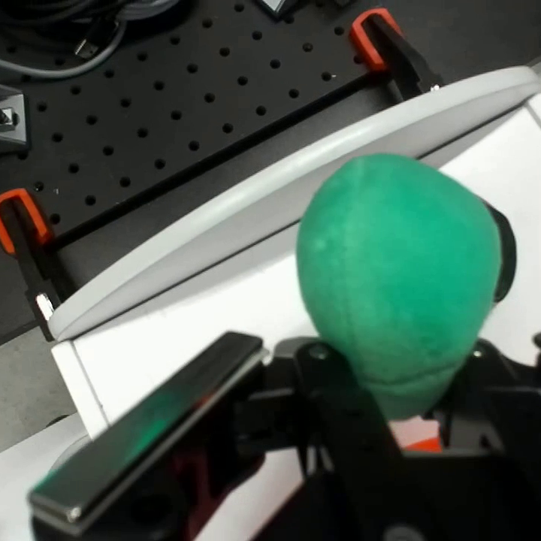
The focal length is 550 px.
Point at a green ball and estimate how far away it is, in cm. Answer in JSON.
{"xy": [399, 245], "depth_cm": 12.1}
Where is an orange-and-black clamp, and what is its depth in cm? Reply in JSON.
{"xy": [389, 55], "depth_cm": 35.8}
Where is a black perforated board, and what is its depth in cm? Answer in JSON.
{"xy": [219, 80], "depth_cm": 37.5}
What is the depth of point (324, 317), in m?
0.128
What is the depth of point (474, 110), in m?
0.237
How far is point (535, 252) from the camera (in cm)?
25.0
